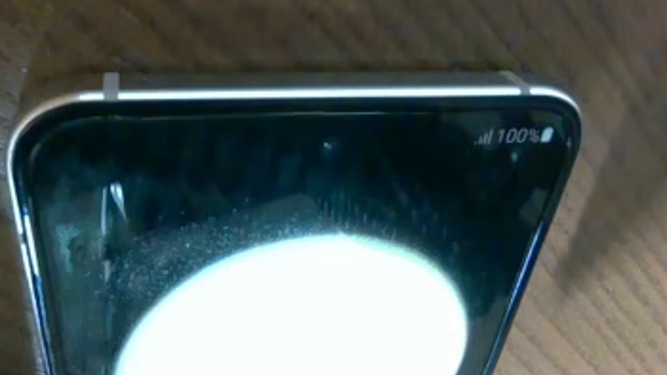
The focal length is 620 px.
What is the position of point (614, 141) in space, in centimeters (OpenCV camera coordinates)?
(4.3, -0.7, 9.8)

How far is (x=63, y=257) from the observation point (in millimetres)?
72

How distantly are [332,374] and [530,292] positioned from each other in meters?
0.04

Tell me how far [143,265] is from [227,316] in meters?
0.01

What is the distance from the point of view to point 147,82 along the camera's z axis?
0.07 meters

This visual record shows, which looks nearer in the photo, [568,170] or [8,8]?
[8,8]

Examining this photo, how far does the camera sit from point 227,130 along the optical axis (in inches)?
2.75

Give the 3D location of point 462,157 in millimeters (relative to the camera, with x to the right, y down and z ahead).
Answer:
(16, -4, 82)

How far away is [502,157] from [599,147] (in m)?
0.02

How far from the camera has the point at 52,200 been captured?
0.07m

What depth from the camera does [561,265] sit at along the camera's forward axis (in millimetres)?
109

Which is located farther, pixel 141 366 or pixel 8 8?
pixel 141 366

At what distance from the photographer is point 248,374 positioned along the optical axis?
88 mm

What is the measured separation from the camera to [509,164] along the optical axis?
8.5cm

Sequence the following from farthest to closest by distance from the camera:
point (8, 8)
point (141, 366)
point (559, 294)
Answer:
point (559, 294)
point (141, 366)
point (8, 8)

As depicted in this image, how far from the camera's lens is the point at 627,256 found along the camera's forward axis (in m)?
0.11

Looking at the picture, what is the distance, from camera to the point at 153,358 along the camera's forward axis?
0.271 feet

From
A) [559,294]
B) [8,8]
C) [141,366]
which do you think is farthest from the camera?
[559,294]

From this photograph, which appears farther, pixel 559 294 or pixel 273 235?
pixel 559 294

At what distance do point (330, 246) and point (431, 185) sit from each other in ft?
0.05

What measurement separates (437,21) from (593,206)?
0.150ft

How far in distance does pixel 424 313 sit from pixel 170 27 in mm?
55

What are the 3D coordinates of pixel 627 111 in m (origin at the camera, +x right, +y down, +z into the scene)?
(0.044, -0.011, 0.095)
